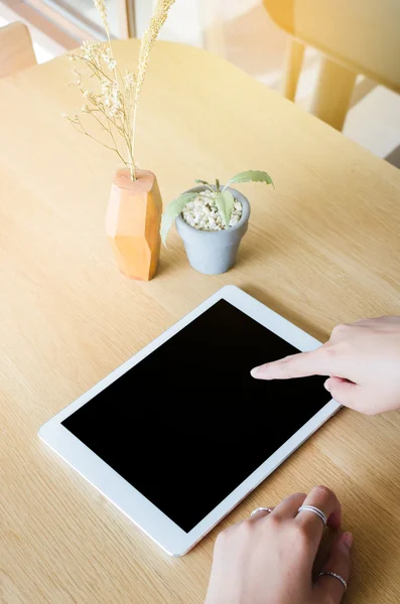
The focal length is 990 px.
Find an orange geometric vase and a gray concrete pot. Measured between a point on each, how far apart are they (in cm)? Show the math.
Orange geometric vase: at (135, 222), depth ≈ 86.1 cm
Gray concrete pot: at (214, 241), depth ≈ 87.1 cm
Difference across the image ≈ 7.0 cm
Depth difference = 87.1 − 86.1 = 1.0 cm
Total distance = √(difference across the image² + depth difference²) = √(7.0² + 1.0²) = 7.1 cm
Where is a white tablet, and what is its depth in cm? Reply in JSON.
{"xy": [192, 419], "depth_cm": 81.5}
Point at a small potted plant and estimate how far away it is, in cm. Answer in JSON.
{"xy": [212, 221], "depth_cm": 86.9}
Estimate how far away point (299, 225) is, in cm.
97.3
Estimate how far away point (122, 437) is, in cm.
80.4
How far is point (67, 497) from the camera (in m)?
0.783
